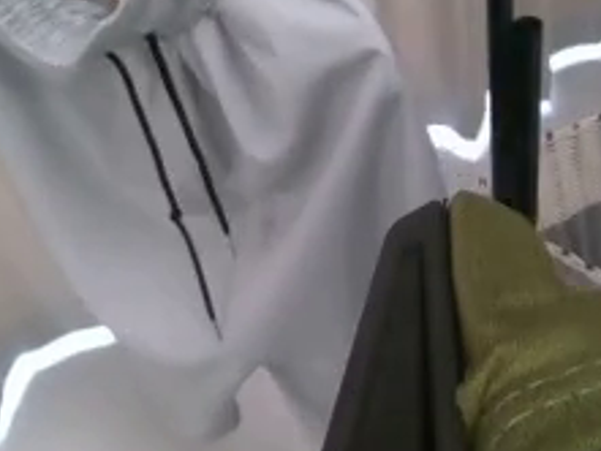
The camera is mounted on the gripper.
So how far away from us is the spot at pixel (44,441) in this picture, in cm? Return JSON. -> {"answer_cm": 139.8}
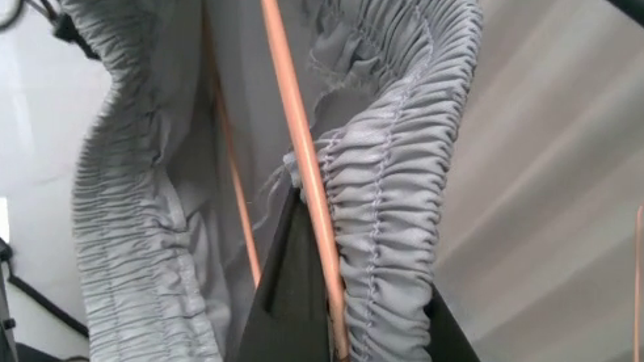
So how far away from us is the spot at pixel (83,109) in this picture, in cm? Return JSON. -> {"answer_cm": 147.1}
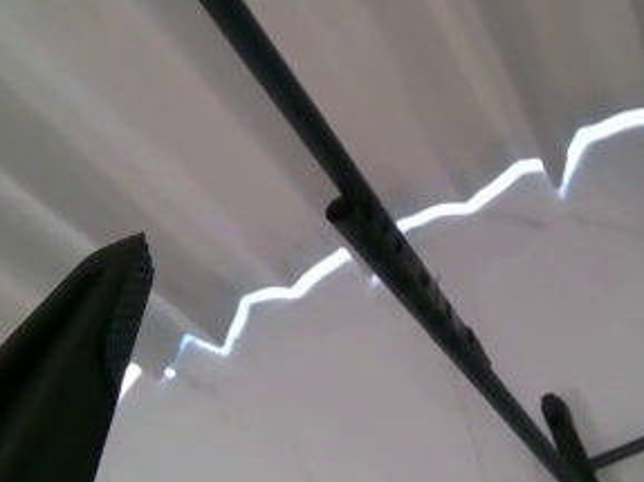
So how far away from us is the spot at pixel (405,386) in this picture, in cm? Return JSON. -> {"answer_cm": 130.5}
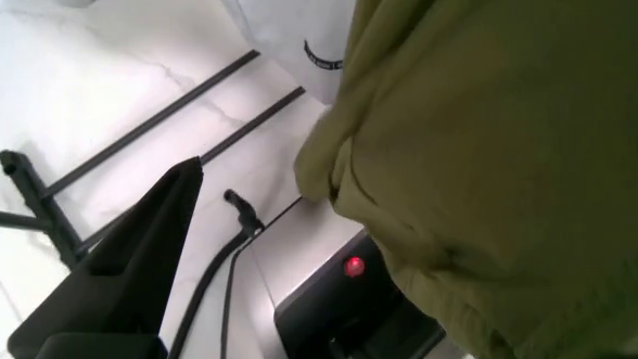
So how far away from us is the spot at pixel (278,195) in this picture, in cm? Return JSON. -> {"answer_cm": 76.2}
